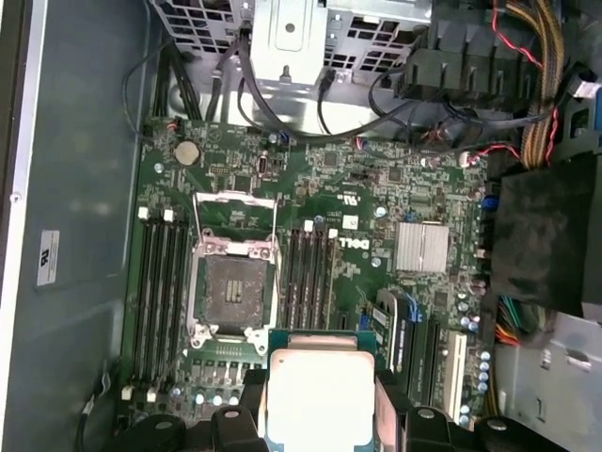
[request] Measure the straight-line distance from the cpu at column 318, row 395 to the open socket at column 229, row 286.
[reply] around 18.4cm
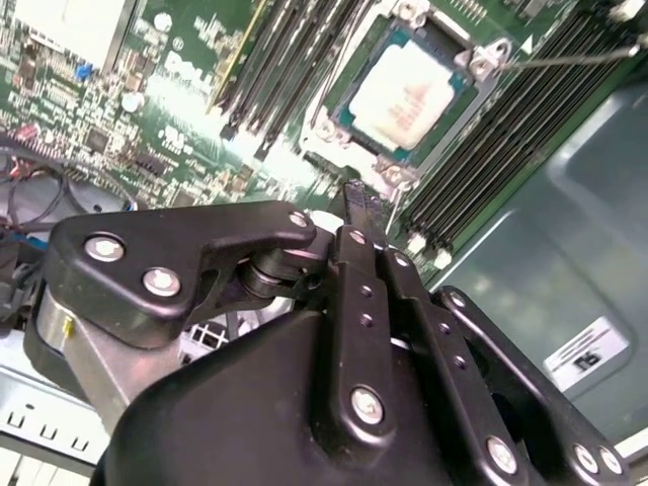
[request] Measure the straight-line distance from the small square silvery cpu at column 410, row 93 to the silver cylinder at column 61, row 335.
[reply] around 18.5cm
